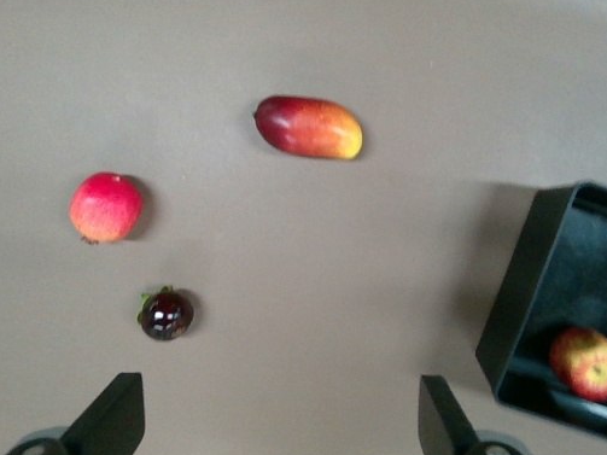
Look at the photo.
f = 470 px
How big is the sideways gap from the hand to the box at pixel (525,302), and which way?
right: 23.2cm

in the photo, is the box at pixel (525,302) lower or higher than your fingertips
higher

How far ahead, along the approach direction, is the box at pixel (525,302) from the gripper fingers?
31.4cm

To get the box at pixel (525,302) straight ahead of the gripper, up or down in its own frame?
down

